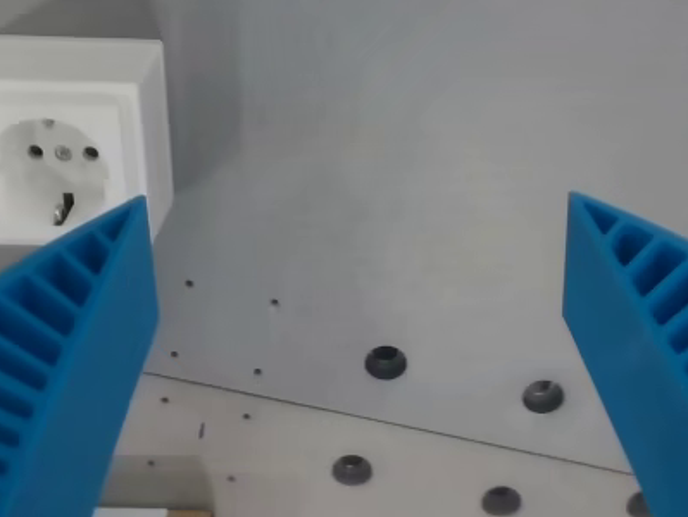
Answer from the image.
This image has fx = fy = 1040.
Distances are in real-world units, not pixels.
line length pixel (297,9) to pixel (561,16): 95 millimetres
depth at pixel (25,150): 364 millimetres
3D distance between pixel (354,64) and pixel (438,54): 31 millimetres
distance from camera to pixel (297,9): 373 millimetres
